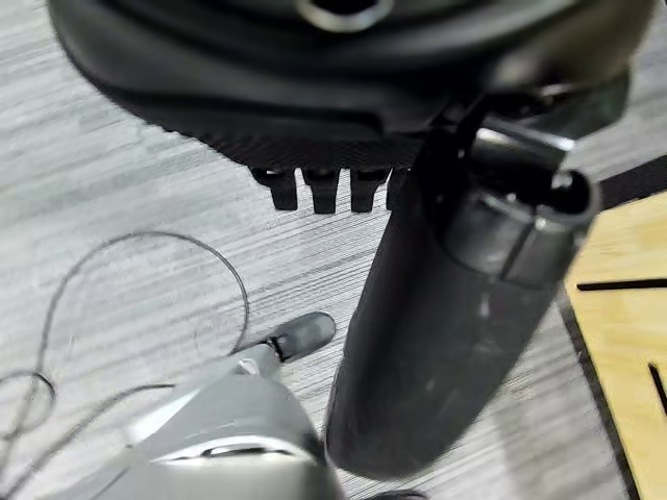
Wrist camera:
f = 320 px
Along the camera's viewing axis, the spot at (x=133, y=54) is 4 centimetres out.
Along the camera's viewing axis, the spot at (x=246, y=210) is 61 centimetres out.
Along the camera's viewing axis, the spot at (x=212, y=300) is 58 centimetres out.
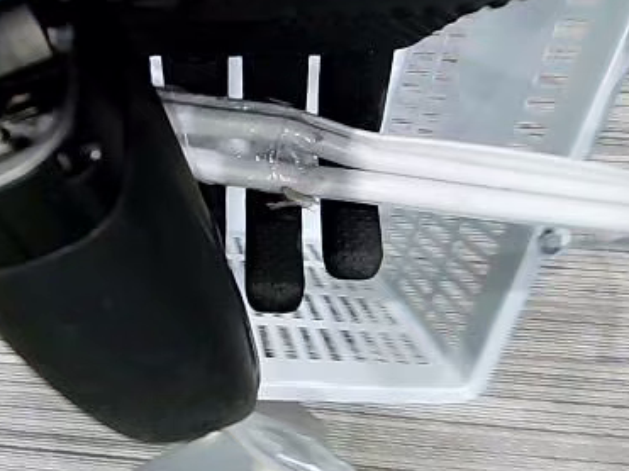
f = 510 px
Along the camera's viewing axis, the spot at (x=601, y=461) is 62 centimetres out.
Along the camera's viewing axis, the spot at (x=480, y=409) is 62 centimetres out.
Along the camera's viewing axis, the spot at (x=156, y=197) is 6 centimetres out.
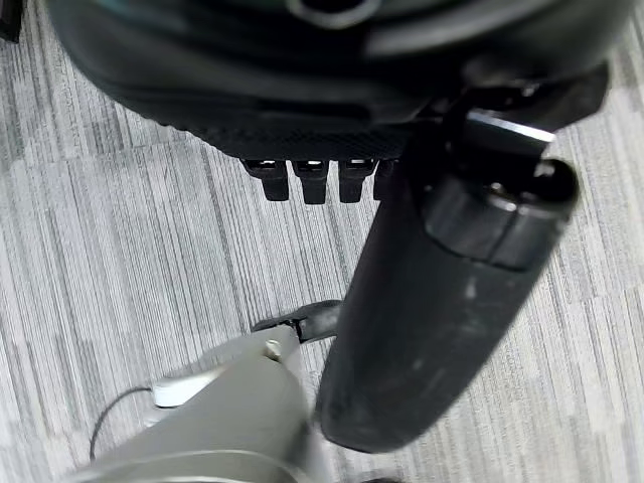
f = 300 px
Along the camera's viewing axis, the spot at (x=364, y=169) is 12 centimetres out.
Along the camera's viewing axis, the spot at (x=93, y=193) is 56 centimetres out.
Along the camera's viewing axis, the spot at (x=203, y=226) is 58 centimetres out.
